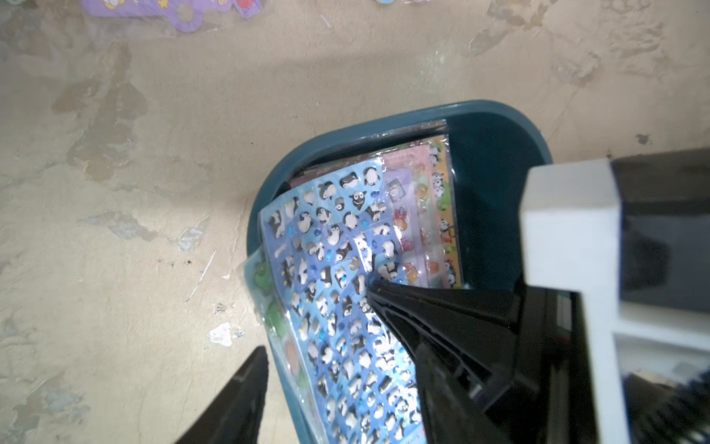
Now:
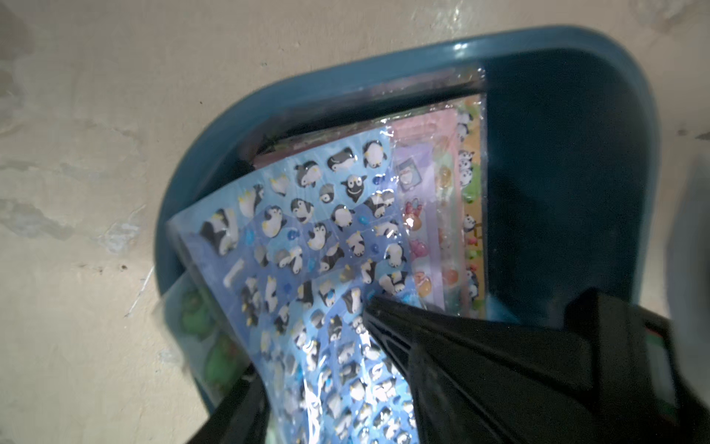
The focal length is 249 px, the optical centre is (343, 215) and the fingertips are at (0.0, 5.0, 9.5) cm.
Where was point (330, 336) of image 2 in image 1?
[343, 311]
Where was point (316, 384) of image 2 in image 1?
[335, 347]
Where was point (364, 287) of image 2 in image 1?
[367, 274]
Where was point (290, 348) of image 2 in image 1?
[316, 313]
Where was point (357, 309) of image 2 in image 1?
[363, 291]
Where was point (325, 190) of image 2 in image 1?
[338, 201]
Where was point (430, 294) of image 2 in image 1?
[417, 280]
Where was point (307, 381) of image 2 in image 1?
[328, 343]
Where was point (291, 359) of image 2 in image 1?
[316, 321]
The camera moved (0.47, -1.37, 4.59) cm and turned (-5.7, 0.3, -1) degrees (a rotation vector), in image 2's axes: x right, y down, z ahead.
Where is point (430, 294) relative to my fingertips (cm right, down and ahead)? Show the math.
Match in image 1: (417, 280)
Lens distortion: small
With the camera's turn undone = (417, 280) rotated by (5.7, -0.3, 1) degrees = (413, 255)
Parallax in y = 255 − 294 = -39 px
Pixels from centre = 255 − 215 = 40 px
Depth = (focal length × move down − pixels from centre × move ahead) ÷ parallax = (249 × (-1.37) − 40 × 4.59) ÷ (-39) = (-341.13 − 183.6) ÷ (-39) = -524.73 ÷ (-39) = 13.5 cm
Right of the camera ≈ 4.8 cm
Down from the camera ≈ 4.0 cm
From the fingertips = (right, down, depth) − fingertips = (4.8, 4.0, 13.5) − (0.0, 5.0, 9.5) = (4.8, -1.0, 4.0) cm
Is that point where the fingertips would close? no
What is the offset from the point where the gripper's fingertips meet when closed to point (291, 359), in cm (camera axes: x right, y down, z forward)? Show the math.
Match in image 1: (316, 321)
Lens distortion: small
With the camera's turn undone = (316, 321) rotated by (5.7, -0.3, 1) degrees = (314, 292)
Parallax in y = 292 − 359 = -67 px
Pixels from centre = 292 − 215 = 77 px
Depth = (focal length × move down − pixels from centre × move ahead) ÷ parallax = (249 × (-1.37) − 77 × 4.59) ÷ (-67) = (-341.13 − 353.43) ÷ (-67) = -694.56 ÷ (-67) = 10.4 cm
Right of the camera ≈ -2.2 cm
Down from the camera ≈ 5.6 cm
From the fingertips = (right, down, depth) − fingertips = (-2.2, 5.6, 10.4) − (0.0, 5.0, 9.5) = (-2.2, 0.6, 0.9) cm
Is that point where the fingertips would close? maybe
